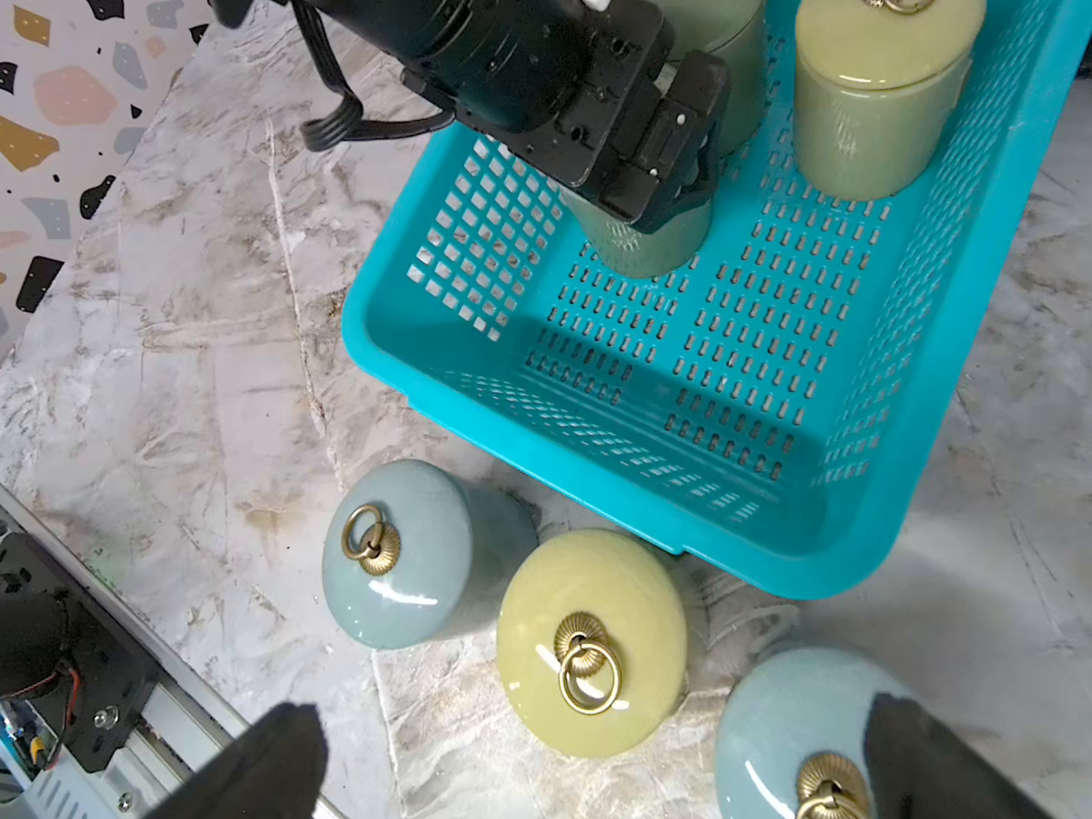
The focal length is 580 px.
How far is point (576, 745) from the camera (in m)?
0.222
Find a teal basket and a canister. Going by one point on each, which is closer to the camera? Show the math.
Teal basket: pixel (726, 397), depth: about 32.5 cm
Canister: pixel (887, 25), depth: about 25.2 cm
Compare the depths: 25.2 < 32.5
Answer: canister
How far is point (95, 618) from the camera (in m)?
0.408
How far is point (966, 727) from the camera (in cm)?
25.8
